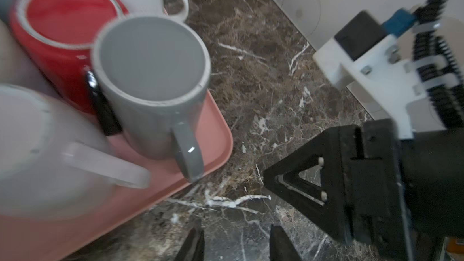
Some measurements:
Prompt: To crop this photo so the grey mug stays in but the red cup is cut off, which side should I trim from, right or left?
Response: Left.

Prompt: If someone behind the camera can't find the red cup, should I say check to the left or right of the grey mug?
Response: Left.

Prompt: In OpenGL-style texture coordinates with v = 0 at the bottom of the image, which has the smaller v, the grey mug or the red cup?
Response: The grey mug.

